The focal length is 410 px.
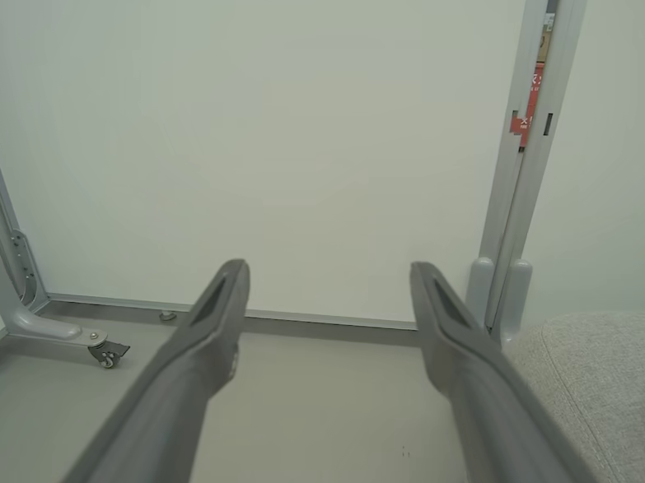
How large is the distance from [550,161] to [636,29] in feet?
0.70

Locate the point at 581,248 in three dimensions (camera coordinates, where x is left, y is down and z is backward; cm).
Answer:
(-45.5, 1.3, -71.6)

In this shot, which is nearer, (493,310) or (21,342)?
(493,310)

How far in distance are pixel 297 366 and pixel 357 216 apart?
1.070 ft

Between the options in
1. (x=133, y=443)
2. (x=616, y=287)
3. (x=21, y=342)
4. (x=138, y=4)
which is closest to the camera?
(x=133, y=443)

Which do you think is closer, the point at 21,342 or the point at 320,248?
the point at 320,248

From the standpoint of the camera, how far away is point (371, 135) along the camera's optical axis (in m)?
0.68

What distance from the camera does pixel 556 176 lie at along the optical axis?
0.67 m

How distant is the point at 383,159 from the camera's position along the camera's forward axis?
2.271 ft

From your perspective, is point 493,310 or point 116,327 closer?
point 493,310

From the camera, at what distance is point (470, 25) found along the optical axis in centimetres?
59.3

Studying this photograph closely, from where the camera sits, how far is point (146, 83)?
68.1 cm

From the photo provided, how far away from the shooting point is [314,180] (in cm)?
72.3

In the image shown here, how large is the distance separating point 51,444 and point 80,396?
0.10 meters

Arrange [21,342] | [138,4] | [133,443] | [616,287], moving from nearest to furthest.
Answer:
[133,443], [138,4], [616,287], [21,342]

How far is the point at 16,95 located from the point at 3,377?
0.55 meters

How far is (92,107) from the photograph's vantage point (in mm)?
710

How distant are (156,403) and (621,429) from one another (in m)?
0.36

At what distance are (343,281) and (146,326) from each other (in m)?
0.49

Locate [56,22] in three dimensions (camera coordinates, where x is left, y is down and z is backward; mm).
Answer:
(447, -369, -653)

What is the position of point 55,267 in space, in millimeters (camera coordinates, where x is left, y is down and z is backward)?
(593, 57, -878)

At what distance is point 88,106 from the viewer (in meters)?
0.71

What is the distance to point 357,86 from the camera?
0.65 meters
